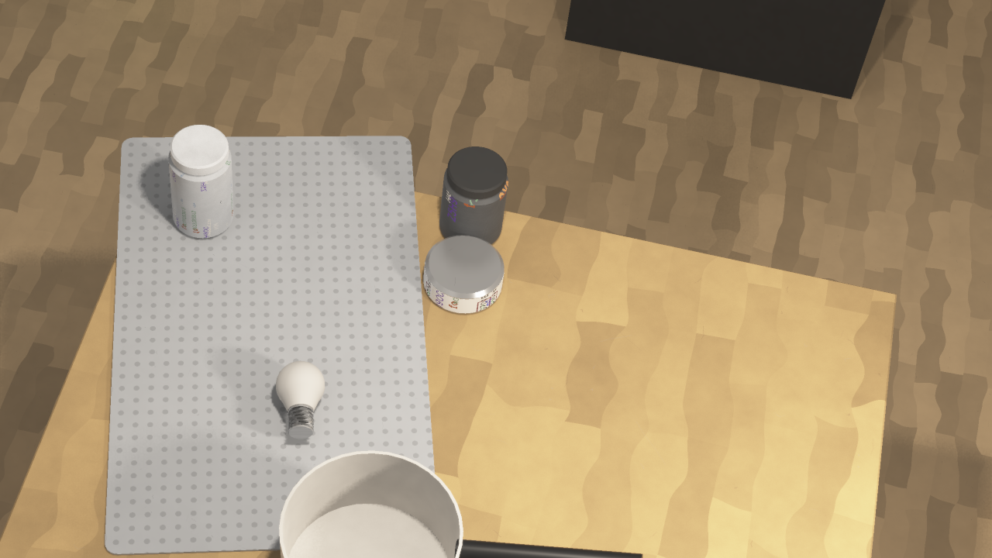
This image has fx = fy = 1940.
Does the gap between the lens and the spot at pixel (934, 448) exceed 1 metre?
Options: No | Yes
Yes

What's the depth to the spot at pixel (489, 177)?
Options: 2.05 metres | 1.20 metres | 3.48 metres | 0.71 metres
2.05 metres

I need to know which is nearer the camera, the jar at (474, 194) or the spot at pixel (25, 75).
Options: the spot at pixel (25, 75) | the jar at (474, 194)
the jar at (474, 194)

